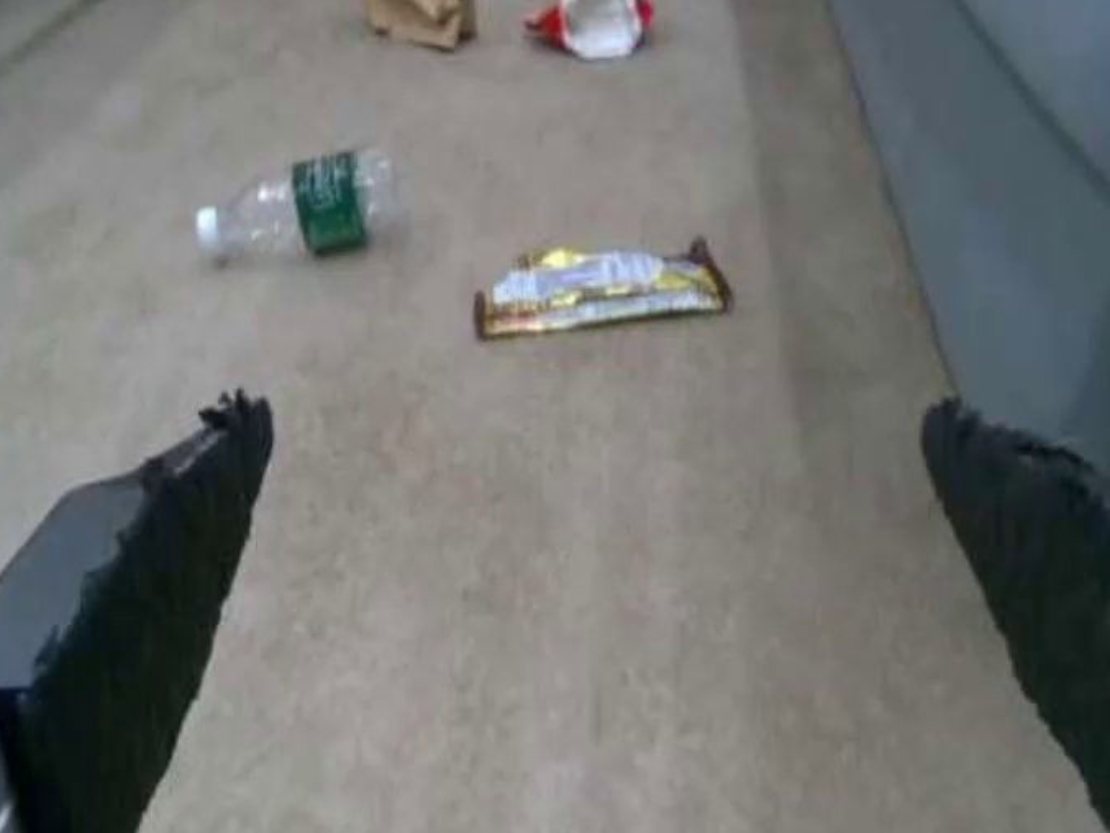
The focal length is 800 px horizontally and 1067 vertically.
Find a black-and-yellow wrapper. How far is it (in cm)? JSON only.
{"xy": [604, 287], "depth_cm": 66.7}
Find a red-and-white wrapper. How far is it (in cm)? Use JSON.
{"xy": [589, 17], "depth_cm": 99.5}
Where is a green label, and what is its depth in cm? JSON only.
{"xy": [307, 207], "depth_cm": 69.8}
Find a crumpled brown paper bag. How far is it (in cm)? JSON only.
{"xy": [417, 4], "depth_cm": 103.6}
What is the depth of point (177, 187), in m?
0.830
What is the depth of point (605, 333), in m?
0.643
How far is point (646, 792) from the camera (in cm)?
40.2
